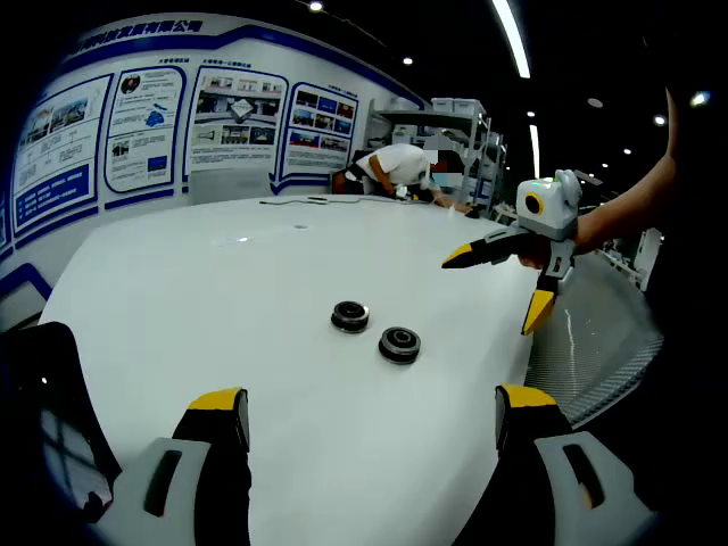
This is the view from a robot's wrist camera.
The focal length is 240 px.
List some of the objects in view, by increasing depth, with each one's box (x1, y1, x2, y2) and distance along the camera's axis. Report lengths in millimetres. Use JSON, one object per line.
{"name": "black metal bearing", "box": [379, 326, 421, 365], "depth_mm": 232}
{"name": "black metal bearing", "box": [331, 301, 369, 333], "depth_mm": 268}
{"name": "blue white wall poster", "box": [185, 67, 288, 174], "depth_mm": 1547}
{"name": "white storage box", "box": [453, 99, 482, 116], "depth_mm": 1997}
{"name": "grey metal shelf", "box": [365, 99, 505, 207], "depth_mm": 2001}
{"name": "white storage box", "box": [432, 98, 454, 114], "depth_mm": 2174}
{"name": "blue white wall poster", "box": [283, 84, 357, 177], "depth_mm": 2251}
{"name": "white storage box", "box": [390, 97, 414, 111], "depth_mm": 2555}
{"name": "white storage box", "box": [392, 125, 416, 144], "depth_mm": 2824}
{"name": "white storage box", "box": [481, 163, 497, 180], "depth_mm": 3110}

